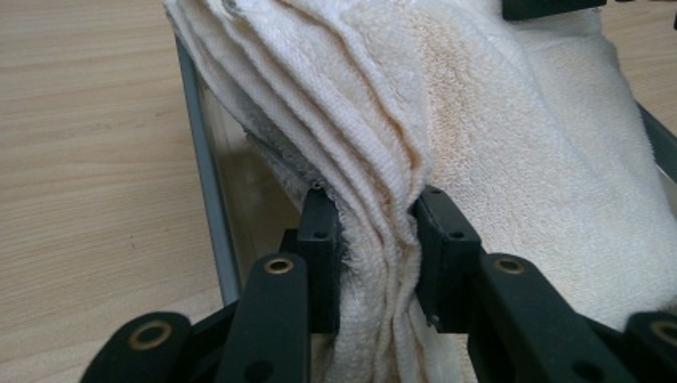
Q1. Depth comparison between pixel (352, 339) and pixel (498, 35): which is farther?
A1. In terms of distance to the camera, between pixel (352, 339) and pixel (498, 35) the larger belongs to pixel (498, 35).

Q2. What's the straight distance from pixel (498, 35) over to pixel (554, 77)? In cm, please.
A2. The Euclidean distance from pixel (498, 35) to pixel (554, 77) measures 3.0 centimeters.

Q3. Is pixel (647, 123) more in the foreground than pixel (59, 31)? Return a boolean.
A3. True

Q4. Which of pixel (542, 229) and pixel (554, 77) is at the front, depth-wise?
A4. Comparing how far pixel (542, 229) and pixel (554, 77) are from the camera, the nearer is pixel (542, 229).

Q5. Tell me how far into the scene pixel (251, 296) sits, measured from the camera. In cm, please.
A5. Measured from the camera, pixel (251, 296) is 6.1 centimeters away.

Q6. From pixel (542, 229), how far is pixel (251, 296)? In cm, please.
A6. Straight-line distance, pixel (542, 229) to pixel (251, 296): 9.9 centimeters.

